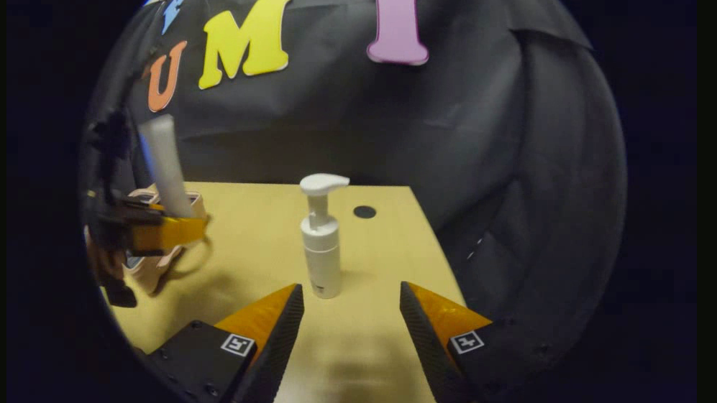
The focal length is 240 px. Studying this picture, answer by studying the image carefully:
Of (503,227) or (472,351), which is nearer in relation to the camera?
(472,351)

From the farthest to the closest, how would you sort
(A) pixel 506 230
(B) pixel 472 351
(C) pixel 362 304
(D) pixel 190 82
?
(A) pixel 506 230 > (D) pixel 190 82 > (C) pixel 362 304 > (B) pixel 472 351

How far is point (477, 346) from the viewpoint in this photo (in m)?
0.06

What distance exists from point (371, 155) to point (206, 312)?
624 mm

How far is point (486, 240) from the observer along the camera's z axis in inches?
33.70

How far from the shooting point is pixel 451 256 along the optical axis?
36.85 inches

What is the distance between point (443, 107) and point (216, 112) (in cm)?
71.7

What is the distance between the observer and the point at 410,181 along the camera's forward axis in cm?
74.6

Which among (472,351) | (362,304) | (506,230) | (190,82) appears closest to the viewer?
(472,351)

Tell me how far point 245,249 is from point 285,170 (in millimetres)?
391

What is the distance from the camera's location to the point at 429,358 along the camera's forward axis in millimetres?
77

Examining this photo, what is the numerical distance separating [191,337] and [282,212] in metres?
0.52

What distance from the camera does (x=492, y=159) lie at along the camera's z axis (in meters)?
0.70

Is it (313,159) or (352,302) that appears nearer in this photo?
(352,302)

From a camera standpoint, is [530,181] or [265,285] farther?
[530,181]

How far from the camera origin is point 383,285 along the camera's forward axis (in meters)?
0.36

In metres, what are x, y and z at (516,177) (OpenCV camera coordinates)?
(0.567, -0.098, 0.704)

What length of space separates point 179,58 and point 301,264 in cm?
91.4

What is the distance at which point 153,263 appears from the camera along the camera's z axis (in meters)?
0.28

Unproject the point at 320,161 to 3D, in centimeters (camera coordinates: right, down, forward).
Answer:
(-11.7, -14.1, 71.8)

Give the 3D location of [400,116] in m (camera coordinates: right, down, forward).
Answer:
(0.123, -0.277, 0.634)

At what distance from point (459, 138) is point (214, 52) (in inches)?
34.02

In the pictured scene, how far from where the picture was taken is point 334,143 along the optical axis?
68.4 centimetres
